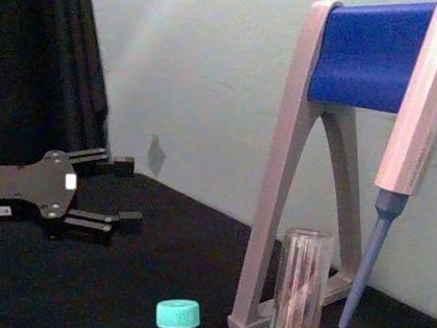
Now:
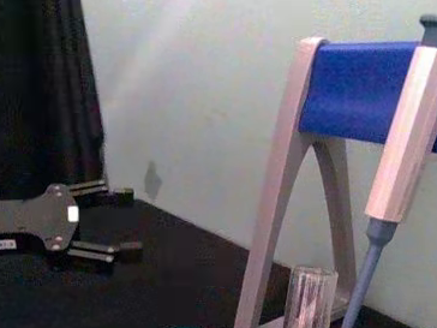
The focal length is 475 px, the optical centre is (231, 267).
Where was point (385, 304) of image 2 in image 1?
[390, 284]
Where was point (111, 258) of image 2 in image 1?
[108, 228]
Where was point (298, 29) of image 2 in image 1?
out of view
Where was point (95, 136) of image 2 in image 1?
[99, 108]
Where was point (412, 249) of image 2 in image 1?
[420, 228]
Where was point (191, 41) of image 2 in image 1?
[198, 8]
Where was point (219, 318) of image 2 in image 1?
[219, 295]
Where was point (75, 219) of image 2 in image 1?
[72, 187]
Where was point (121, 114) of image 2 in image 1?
[126, 85]
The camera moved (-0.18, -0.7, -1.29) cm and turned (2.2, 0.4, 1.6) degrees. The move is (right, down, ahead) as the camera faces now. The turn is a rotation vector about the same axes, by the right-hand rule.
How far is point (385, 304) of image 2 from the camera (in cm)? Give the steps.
Same point in image 1: (390, 284)
Lens distortion: small
With the camera's turn undone = (390, 284) rotated by (-2.2, -0.4, -1.6) degrees = (387, 298)
Disparity in y = 298 − 304 = -6 px, too small to triangulate
Estimated depth ≈ 51.7 cm
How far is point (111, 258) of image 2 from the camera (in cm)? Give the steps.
Same point in image 1: (108, 228)
Lens distortion: small
With the camera's turn undone = (108, 228) rotated by (-2.2, -0.4, -1.6) degrees = (104, 250)
Disparity in y = 250 − 258 = -8 px, too small to triangulate
Estimated depth ≈ 38.0 cm
